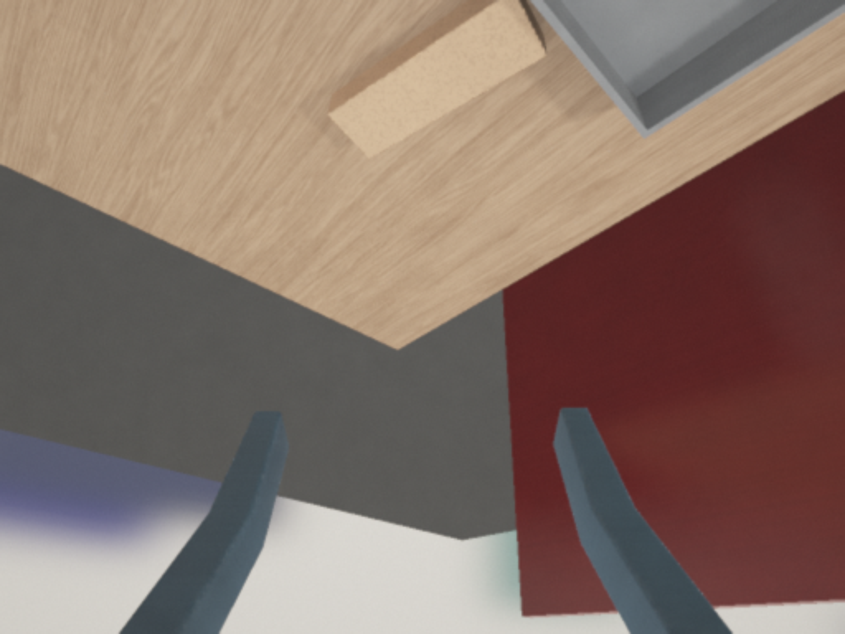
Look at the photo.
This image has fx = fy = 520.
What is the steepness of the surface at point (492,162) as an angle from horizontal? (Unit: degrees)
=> 0°
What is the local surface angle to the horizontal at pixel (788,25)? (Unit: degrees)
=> 90°
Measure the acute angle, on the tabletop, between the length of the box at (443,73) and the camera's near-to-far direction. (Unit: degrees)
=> 53°
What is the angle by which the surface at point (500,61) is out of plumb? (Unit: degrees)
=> 90°
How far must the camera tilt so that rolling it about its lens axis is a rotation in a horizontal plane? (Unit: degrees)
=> 56°
